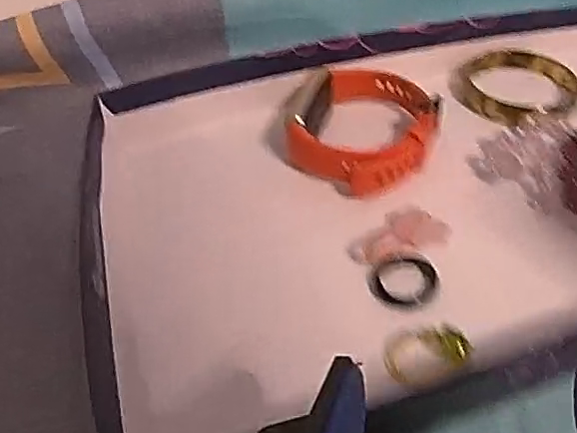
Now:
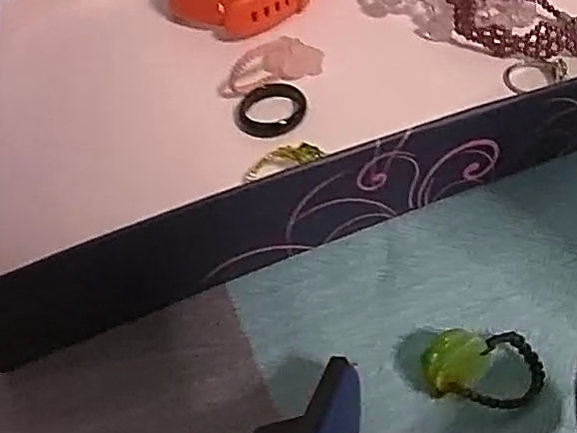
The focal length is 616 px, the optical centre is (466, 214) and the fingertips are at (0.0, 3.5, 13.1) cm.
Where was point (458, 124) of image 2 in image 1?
out of view
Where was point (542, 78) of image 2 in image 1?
out of view
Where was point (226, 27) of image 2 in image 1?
[349, 185]
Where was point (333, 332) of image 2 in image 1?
out of view
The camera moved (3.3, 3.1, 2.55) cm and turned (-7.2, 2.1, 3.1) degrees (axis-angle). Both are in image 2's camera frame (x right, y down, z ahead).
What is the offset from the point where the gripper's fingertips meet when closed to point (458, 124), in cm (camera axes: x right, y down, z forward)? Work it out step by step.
Match in image 1: out of view, so can't triangulate
Estimated depth ≈ 14.9 cm
Right of the camera = (x - centre x) · depth / focal length = (458 - 466) · 14.9 / 616 = -0.2 cm
Down from the camera = (y - centre y) · depth / focal length = (124 - 214) · 14.9 / 616 = -2.2 cm
Offset = (right, down, depth) - fingertips = (-0.2, -2.2, 14.9) - (0.0, 3.5, 13.1) = (-0.2, -5.7, 1.8) cm
Between the fingers? no
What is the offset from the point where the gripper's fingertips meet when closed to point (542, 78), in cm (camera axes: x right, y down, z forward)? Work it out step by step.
Match in image 1: out of view, so can't triangulate
Estimated depth ≈ 21.0 cm
Right of the camera ≈ 2.6 cm
Down from the camera ≈ -4.8 cm
Offset = (right, down, depth) - fingertips = (2.6, -4.8, 21.0) - (0.0, 3.5, 13.1) = (2.6, -8.3, 7.9) cm
Between the fingers? no
